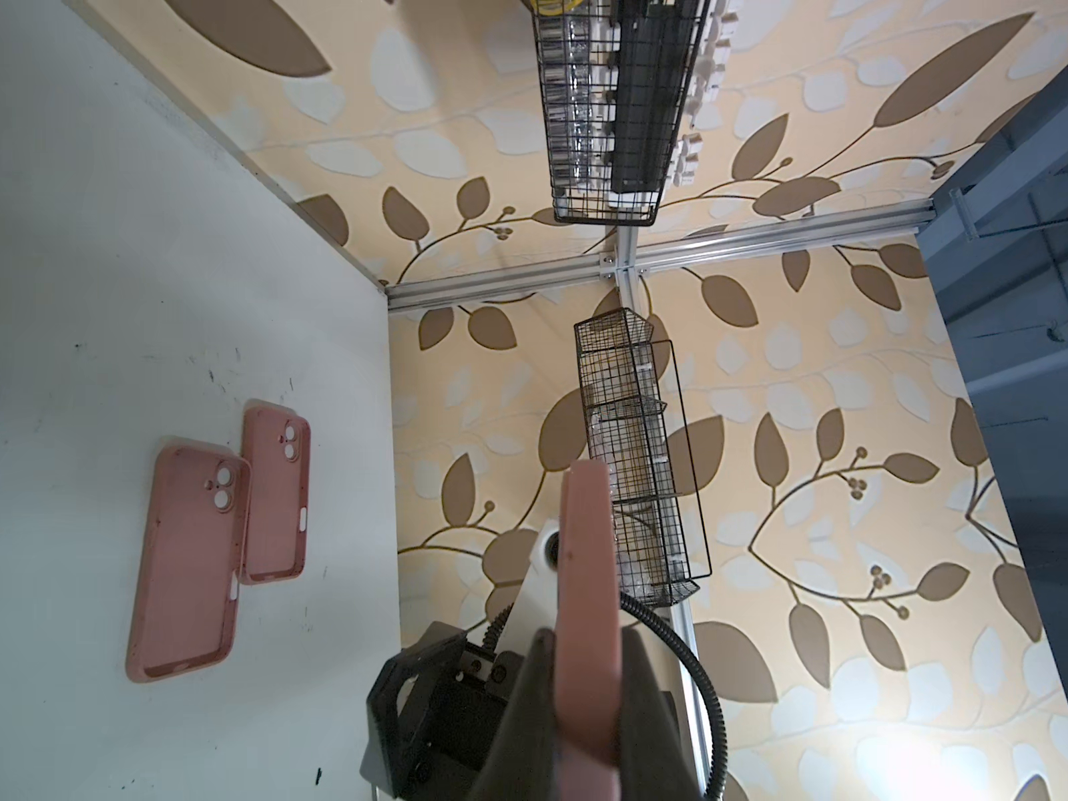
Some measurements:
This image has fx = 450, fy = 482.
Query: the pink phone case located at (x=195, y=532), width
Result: 7.3 centimeters.
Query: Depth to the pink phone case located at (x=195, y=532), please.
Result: 34.2 centimeters.
